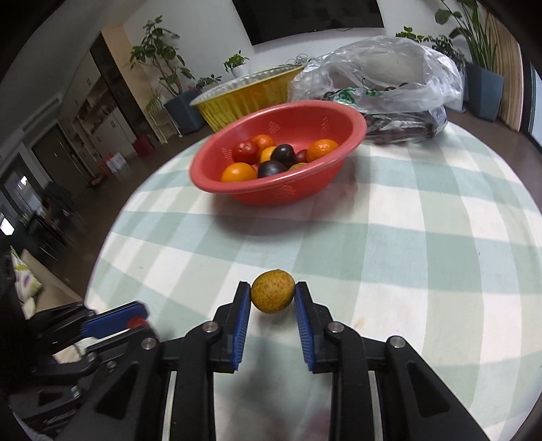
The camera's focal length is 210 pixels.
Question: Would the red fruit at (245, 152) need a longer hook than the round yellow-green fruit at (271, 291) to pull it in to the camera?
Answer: yes

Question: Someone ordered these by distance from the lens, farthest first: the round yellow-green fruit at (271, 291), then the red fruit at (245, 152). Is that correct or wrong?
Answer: wrong

